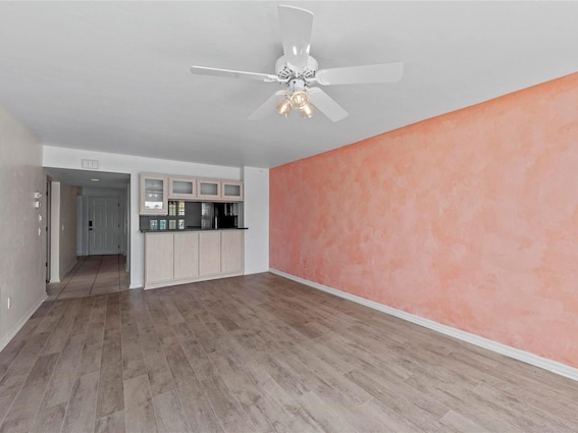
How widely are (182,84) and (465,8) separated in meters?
1.93

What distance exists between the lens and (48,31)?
1536 millimetres

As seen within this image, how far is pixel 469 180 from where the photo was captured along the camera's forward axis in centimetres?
253

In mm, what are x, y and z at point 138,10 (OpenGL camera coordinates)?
(-771, 1055, -1376)

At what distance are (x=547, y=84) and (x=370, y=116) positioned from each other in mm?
1415

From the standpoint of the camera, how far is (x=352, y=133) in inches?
133

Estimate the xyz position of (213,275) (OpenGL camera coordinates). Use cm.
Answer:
(-144, -114, -512)

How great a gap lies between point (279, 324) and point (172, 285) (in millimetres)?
2542

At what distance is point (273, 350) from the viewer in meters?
2.44

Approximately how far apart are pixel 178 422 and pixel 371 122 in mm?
3131

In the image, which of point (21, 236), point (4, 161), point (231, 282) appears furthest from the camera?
point (231, 282)

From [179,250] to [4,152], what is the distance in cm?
259

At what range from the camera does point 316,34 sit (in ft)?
5.02

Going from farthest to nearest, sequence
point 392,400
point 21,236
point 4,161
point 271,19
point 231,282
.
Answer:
point 231,282 > point 21,236 > point 4,161 > point 392,400 > point 271,19

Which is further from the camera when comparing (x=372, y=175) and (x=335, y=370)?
(x=372, y=175)

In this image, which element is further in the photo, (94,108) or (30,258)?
(30,258)

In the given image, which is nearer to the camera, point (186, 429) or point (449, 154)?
point (186, 429)

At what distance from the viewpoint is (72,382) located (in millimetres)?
2011

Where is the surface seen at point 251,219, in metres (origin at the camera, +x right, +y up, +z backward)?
(-0.80, -0.07, -5.66)

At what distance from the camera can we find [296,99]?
1728 millimetres

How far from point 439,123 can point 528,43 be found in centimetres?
119

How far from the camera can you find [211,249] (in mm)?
5089

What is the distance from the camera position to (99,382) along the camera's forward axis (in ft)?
6.58
